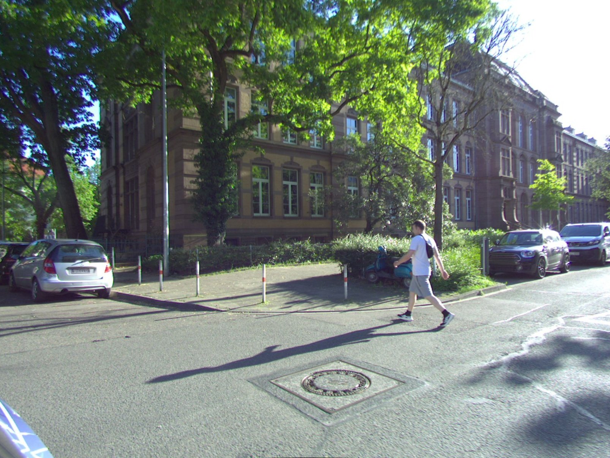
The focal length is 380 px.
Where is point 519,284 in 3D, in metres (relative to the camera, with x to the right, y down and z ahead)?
(5.73, 1.45, 10.11)

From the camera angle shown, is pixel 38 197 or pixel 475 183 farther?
pixel 475 183

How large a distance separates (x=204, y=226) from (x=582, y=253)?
1778 centimetres

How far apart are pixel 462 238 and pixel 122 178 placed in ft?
80.7

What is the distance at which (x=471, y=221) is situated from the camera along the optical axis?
1502 inches

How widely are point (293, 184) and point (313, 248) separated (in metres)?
13.2

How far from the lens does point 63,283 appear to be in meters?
9.58

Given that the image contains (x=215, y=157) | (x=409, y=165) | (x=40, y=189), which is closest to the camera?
(x=215, y=157)

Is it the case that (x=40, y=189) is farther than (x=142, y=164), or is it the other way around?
(x=40, y=189)

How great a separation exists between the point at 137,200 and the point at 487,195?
107 feet

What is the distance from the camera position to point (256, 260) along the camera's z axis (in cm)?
1496

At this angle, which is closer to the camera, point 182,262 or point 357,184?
point 182,262

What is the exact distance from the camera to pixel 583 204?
202ft

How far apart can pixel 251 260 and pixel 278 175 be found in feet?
32.2

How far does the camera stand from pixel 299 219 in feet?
80.2

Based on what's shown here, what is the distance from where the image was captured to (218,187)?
16270 millimetres

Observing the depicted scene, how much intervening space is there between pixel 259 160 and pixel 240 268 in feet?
32.7

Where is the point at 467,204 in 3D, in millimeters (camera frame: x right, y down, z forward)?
(16528, -2427, 38383)

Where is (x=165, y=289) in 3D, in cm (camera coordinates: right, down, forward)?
(-385, 162, 1052)

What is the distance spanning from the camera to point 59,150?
2166cm

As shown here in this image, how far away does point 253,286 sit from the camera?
10.5 metres

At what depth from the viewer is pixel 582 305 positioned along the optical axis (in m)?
7.13

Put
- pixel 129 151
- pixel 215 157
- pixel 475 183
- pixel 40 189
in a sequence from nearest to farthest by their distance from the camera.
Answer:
1. pixel 215 157
2. pixel 129 151
3. pixel 40 189
4. pixel 475 183
